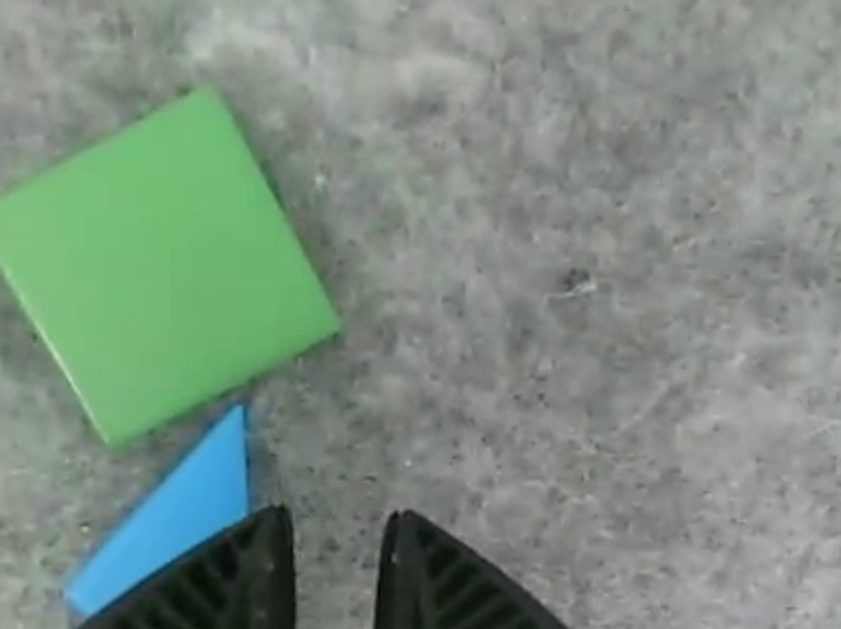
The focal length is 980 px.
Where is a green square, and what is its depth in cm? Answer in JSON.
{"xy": [154, 260], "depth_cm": 12.7}
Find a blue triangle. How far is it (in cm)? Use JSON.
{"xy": [202, 496], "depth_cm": 13.1}
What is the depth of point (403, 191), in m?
0.139
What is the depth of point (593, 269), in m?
0.143
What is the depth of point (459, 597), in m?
0.110
